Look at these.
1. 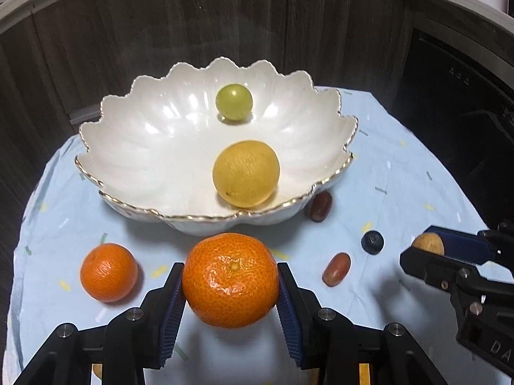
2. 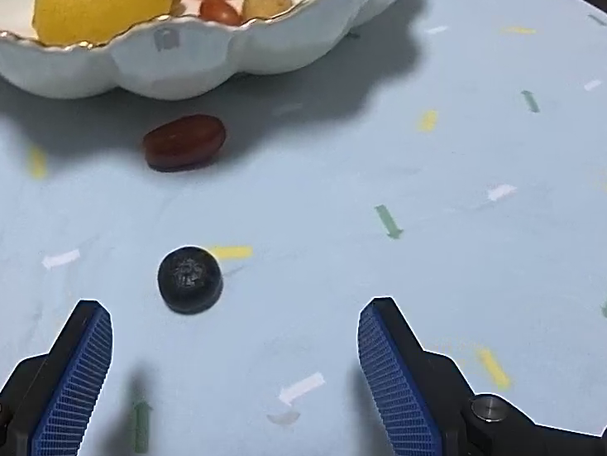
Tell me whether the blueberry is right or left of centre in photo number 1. right
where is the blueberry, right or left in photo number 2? left
